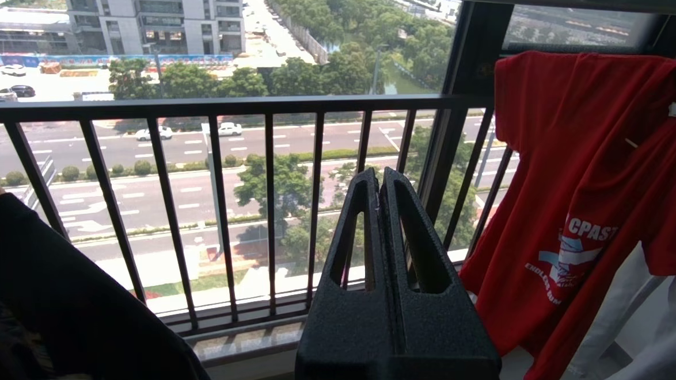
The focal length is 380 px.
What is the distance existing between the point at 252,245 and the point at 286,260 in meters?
0.124

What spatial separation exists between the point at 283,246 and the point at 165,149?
1.451ft

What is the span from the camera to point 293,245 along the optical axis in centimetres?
113.8

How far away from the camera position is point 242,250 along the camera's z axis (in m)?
1.104

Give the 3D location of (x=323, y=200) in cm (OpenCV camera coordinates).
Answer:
(-4.2, 3.0, 107.8)

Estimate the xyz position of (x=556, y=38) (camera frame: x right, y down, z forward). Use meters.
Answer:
(0.585, -0.406, 0.992)

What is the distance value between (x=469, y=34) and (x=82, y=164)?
0.917 metres

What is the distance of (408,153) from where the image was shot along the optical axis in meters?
1.067

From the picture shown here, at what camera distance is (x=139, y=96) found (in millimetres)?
772

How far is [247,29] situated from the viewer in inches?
29.72

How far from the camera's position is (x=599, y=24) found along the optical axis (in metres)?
0.994

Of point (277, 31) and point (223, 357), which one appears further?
point (223, 357)

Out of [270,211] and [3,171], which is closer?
[3,171]

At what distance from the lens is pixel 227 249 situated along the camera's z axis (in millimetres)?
1080

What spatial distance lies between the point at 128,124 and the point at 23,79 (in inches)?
7.08

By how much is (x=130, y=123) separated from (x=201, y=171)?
18.5cm

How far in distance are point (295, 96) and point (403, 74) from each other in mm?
270

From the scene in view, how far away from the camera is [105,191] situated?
871mm

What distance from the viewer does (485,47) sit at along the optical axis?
912mm

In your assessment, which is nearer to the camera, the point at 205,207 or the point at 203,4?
the point at 203,4

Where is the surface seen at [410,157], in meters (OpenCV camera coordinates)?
(0.207, -0.092, 1.077)
